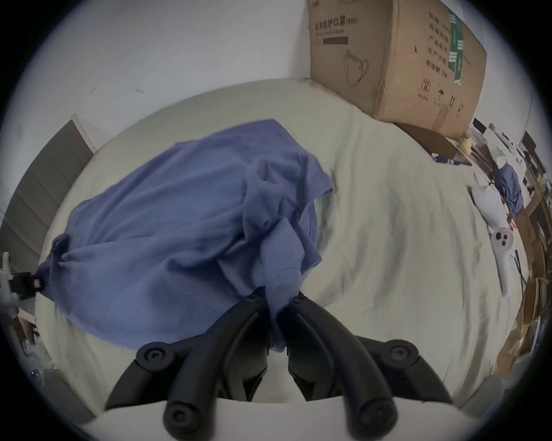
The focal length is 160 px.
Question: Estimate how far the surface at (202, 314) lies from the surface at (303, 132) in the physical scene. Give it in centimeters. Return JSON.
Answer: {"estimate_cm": 29.5}

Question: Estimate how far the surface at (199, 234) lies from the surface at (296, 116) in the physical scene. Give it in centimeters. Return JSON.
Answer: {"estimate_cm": 31.0}

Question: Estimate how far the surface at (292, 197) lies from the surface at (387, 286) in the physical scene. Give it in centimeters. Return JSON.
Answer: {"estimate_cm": 12.6}

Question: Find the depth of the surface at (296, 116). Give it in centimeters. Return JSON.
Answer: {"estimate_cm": 30.4}

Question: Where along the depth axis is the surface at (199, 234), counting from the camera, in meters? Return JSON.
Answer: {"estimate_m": 0.142}

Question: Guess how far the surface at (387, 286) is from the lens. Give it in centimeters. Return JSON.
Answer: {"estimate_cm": 11.9}

